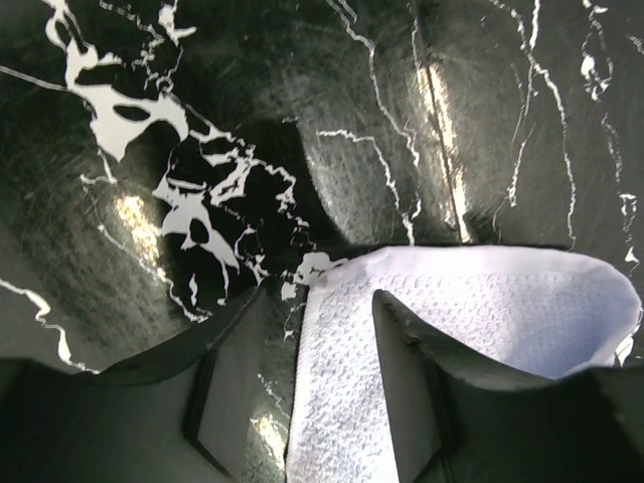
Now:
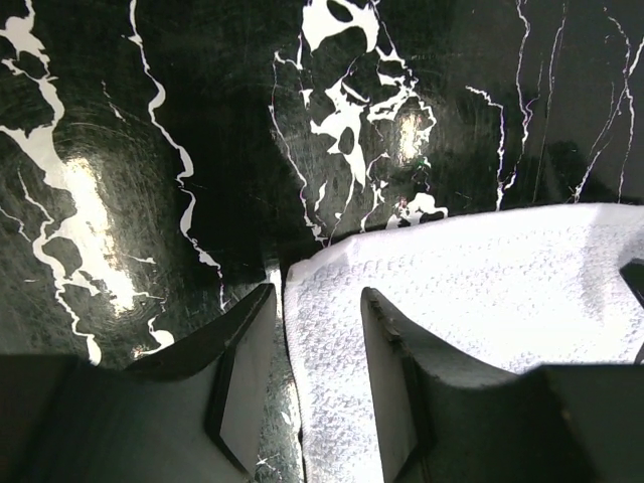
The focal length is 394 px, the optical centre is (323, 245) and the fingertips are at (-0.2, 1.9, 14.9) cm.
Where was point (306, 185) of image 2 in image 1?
[173, 285]
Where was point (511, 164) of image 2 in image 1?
[410, 191]
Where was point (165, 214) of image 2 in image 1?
[40, 352]
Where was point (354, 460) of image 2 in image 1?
out of view
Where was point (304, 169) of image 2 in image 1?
[163, 271]
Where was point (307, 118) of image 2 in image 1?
[145, 224]
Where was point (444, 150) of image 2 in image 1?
[318, 204]
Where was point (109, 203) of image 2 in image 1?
out of view
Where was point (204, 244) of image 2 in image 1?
[93, 364]
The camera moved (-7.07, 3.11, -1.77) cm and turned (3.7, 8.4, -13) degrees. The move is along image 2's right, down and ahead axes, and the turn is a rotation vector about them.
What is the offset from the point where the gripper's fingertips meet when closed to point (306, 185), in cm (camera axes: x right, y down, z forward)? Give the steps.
Same point in image 1: (173, 285)
Lens distortion: small
With the camera's turn undone = (173, 285) rotated by (-3.7, -8.4, 13) degrees = (93, 270)
Parallax in x = 93 − 306 = -213 px
Pixels from centre = 93 − 323 = -230 px
Depth = (focal length × move right − pixels from centre × move ahead) / parallax = (394 × (-7.07) − (-230) × (-1.77)) / (-213) = (-2785.58 − 407.1) / (-213) = -3192.68 / (-213) = 15.0 cm
Right of the camera = (x − centre x) × depth / focal length = (306 − 323) × 15.0 / 394 = -0.6 cm
Down from the camera = (y − centre y) × depth / focal length = (185 − 245) × 15.0 / 394 = -2.3 cm
Offset = (right, down, depth) − fingertips = (-0.6, -2.3, 15.0) − (-0.2, 1.9, 14.9) = (-0.4, -4.2, 0.1) cm
Would the fingertips close on that exact spot? no
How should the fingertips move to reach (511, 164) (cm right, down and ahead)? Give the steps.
Same point in image 1: (410, 191)
Lens distortion: small
With the camera's turn undone = (410, 191) rotated by (-3.7, -8.4, 13) degrees = (358, 231)
Parallax in x = 358 − 511 = -153 px
Pixels from centre = 358 − 323 = 35 px
Depth = (focal length × move right − pixels from centre × move ahead) / parallax = (394 × (-7.07) − 35 × (-1.77)) / (-153) = (-2785.58 − (-61.95)) / (-153) = -2723.63 / (-153) = 17.8 cm
Right of the camera = (x − centre x) × depth / focal length = (511 − 323) × 17.8 / 394 = 8.5 cm
Down from the camera = (y − centre y) × depth / focal length = (164 − 245) × 17.8 / 394 = -3.7 cm
Offset = (right, down, depth) − fingertips = (8.5, -3.7, 17.8) − (-0.2, 1.9, 14.9) = (8.7, -5.6, 2.9) cm
Would the fingertips close on that exact spot? no
